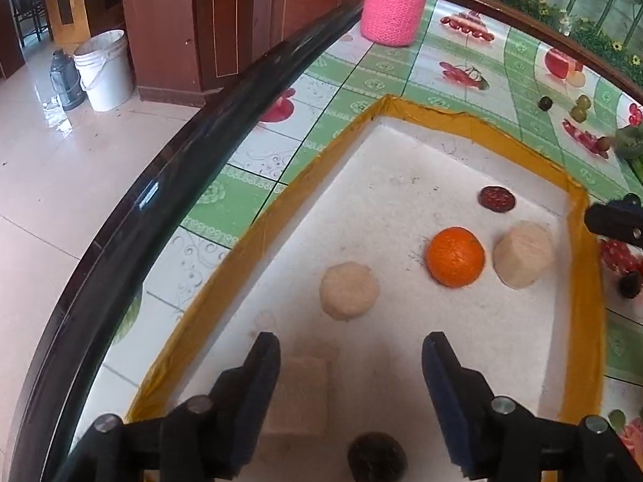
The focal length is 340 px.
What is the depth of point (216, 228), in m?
0.191
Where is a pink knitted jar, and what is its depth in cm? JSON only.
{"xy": [395, 1], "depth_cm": 31.5}
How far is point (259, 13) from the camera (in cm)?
107.8
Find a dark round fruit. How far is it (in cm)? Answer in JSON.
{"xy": [377, 458], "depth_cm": 12.3}
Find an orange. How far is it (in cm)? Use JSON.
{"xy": [456, 254], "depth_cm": 17.9}
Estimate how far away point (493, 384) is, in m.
0.168
